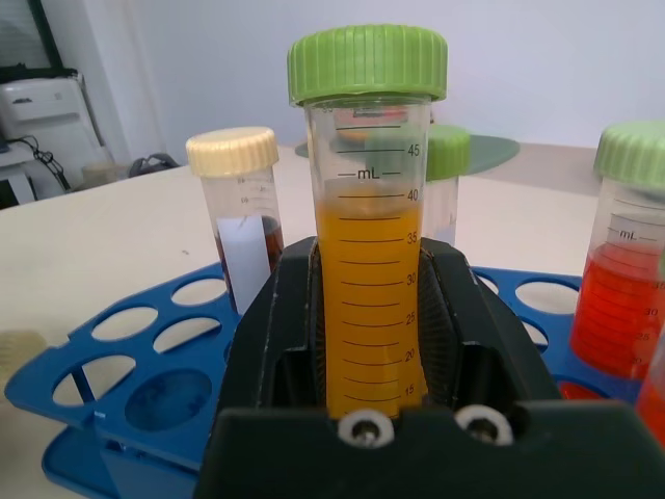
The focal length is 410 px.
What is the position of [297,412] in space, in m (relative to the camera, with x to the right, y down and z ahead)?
(-0.004, 0.024, 0.060)

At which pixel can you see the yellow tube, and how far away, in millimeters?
[370, 281], 91 millimeters

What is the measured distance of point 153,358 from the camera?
0.481 ft

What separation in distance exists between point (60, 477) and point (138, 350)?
58 mm

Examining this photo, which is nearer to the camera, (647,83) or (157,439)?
(157,439)

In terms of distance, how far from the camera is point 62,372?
5.77 inches

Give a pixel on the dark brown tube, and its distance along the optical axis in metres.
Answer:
(246,244), 0.159 metres

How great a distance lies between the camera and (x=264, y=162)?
153 mm

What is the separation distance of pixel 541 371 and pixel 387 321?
0.036 metres

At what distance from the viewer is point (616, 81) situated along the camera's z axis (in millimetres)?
468

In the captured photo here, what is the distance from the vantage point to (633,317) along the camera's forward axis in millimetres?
119

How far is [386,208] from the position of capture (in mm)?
86

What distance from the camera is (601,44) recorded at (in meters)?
0.464

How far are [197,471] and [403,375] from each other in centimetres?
5.9

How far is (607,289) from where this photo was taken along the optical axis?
12.2 centimetres

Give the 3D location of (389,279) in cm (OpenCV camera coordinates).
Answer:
(1.4, 0.7, 9.1)

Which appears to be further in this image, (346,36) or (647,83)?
(647,83)

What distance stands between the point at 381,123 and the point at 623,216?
0.079 m

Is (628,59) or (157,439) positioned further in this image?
(628,59)

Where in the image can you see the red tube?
[617, 281]
